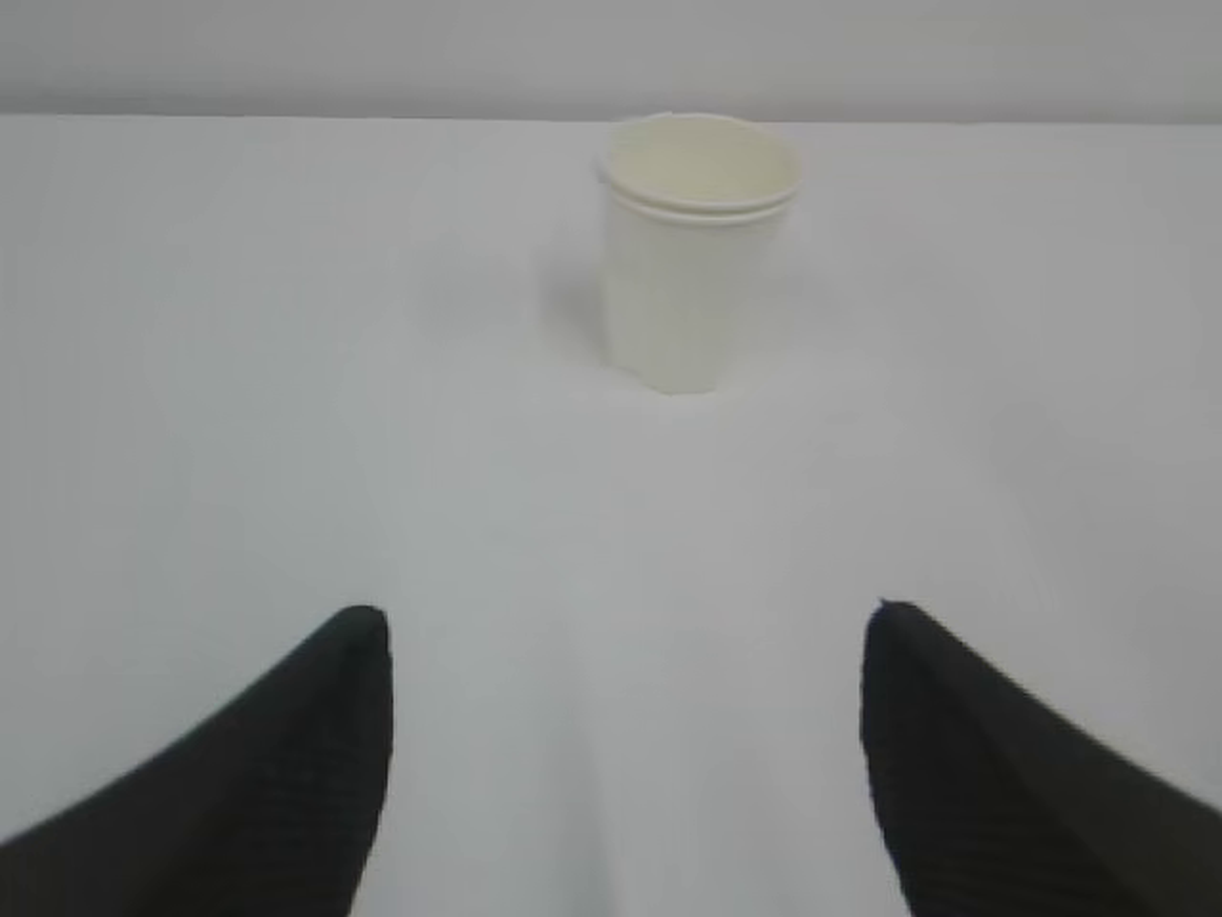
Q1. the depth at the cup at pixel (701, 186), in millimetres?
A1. 361 millimetres

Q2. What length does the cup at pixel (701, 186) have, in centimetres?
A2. 10.1 centimetres

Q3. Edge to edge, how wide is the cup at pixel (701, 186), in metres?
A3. 0.058 metres

